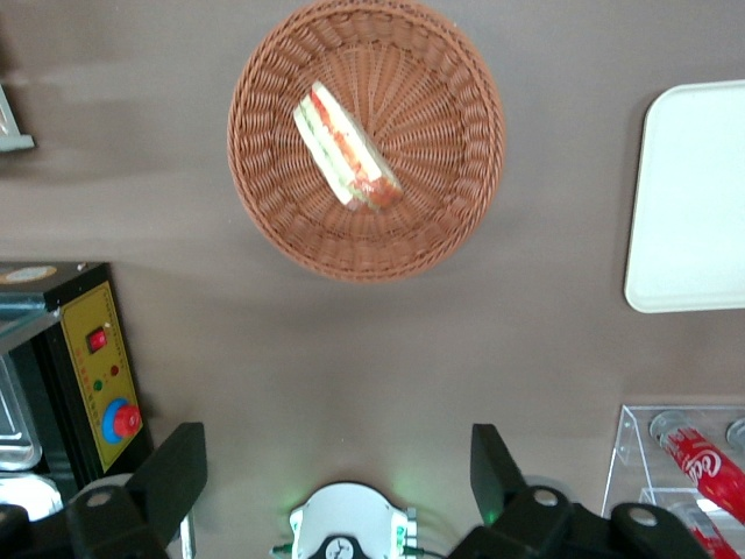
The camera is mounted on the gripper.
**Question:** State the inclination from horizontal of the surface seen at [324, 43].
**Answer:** 57 degrees.

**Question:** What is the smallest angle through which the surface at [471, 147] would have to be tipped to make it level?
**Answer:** 59 degrees.

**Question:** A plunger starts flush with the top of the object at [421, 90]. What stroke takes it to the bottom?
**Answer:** 45 millimetres.

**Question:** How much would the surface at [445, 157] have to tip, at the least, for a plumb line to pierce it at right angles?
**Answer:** 4 degrees.

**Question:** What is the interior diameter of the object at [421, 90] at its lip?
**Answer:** 274 millimetres.

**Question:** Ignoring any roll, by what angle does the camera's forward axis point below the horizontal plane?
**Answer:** 70 degrees.

